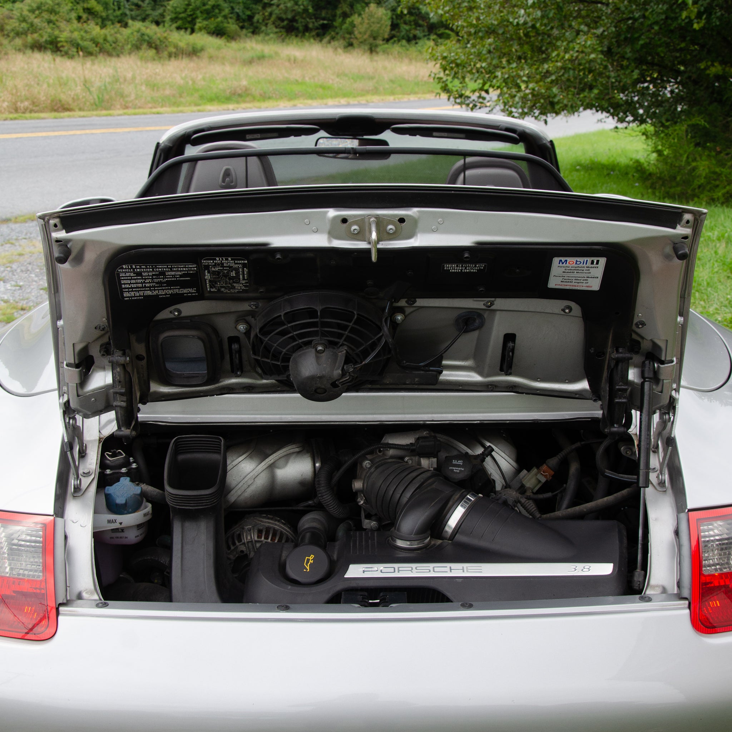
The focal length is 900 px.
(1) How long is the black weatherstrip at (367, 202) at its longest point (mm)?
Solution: about 980mm
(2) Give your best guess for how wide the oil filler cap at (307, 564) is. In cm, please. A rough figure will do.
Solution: about 8cm
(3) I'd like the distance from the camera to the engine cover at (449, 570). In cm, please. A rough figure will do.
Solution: about 156cm
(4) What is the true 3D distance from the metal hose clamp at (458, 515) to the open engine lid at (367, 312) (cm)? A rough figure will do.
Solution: about 41cm
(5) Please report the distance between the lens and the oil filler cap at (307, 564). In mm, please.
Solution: about 1574mm
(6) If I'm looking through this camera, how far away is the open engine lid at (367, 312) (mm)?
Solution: about 1586mm
